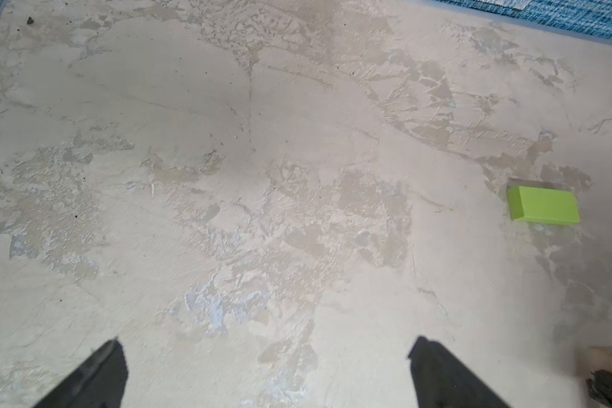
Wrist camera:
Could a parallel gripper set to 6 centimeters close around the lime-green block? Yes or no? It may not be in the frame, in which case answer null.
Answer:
Yes
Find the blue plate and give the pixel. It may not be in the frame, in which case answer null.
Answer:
null
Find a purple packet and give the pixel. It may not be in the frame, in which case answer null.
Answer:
null
